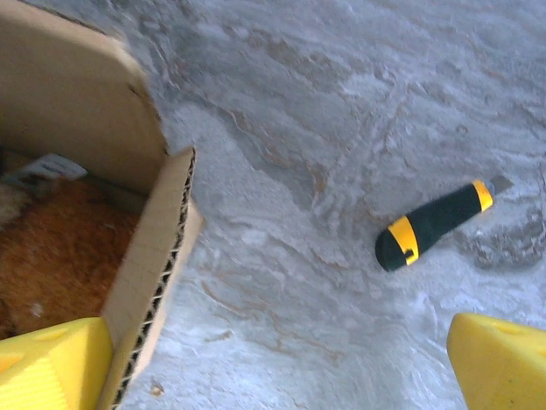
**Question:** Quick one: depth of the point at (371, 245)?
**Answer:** about 33.2 centimeters

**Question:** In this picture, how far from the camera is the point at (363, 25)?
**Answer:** about 39.4 centimeters

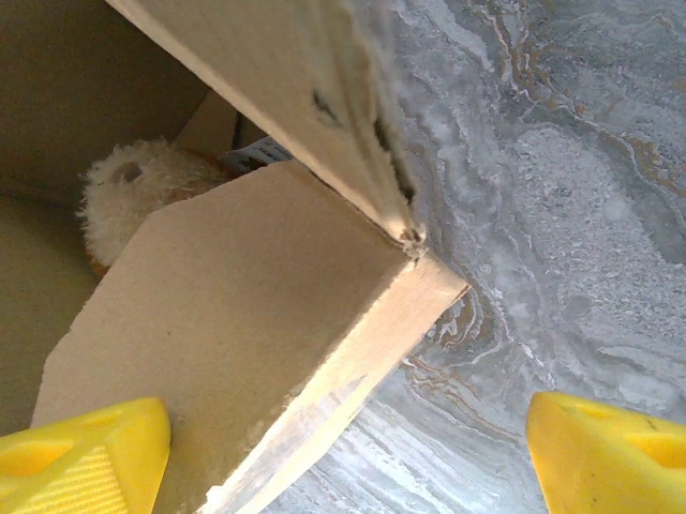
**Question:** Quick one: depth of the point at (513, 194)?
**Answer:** about 23.7 centimeters

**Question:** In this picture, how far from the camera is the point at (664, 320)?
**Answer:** about 20.7 centimeters

